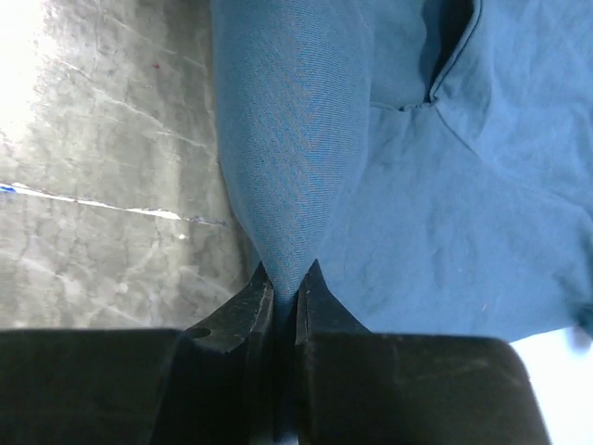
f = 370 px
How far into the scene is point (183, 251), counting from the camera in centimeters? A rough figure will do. 16 cm.
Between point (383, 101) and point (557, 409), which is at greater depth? Point (557, 409).
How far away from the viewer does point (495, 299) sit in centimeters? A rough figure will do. 24 cm.
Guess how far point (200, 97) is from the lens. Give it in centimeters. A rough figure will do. 16 cm.
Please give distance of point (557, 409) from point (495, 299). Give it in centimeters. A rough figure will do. 15 cm.
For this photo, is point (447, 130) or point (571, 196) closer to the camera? Point (447, 130).
